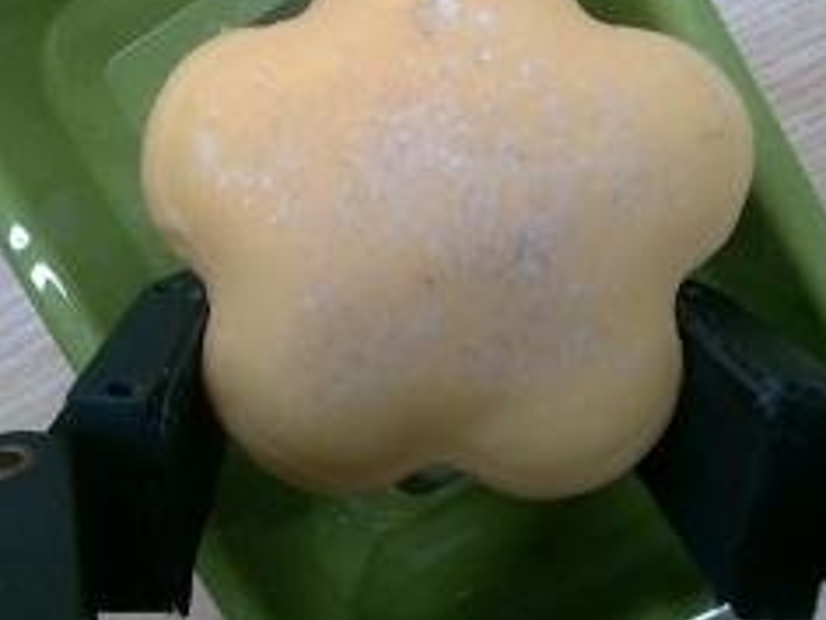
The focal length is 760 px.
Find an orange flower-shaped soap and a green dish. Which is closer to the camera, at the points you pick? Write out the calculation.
Orange flower-shaped soap: pixel (453, 162), depth ≈ 7.3 cm
Green dish: pixel (432, 611), depth ≈ 12.7 cm
Compare the depths: 7.3 < 12.7
Answer: orange flower-shaped soap
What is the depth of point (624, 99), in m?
0.074
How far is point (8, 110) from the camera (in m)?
0.106
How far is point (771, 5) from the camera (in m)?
0.118
